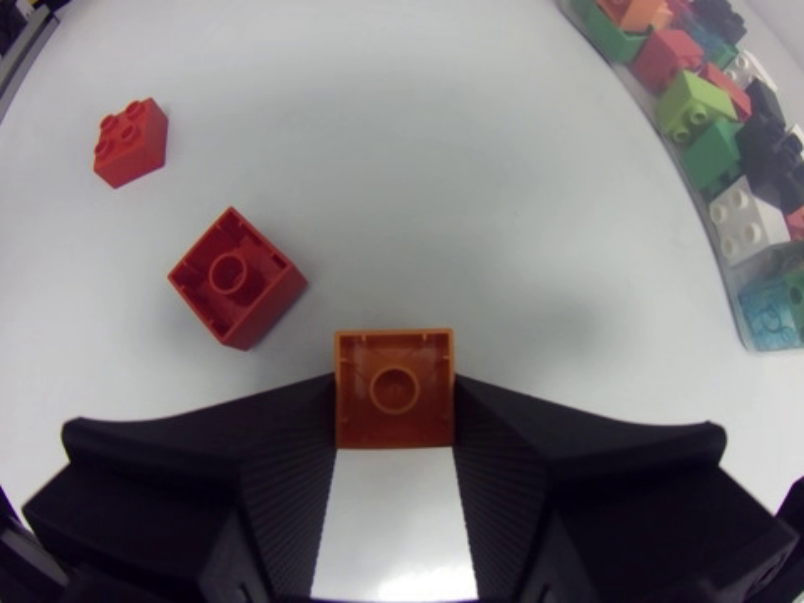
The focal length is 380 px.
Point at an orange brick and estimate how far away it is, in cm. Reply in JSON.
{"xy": [391, 362], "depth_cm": 9.6}
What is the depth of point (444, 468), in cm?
11.0
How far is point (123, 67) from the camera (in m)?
0.169
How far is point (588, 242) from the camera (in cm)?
13.2
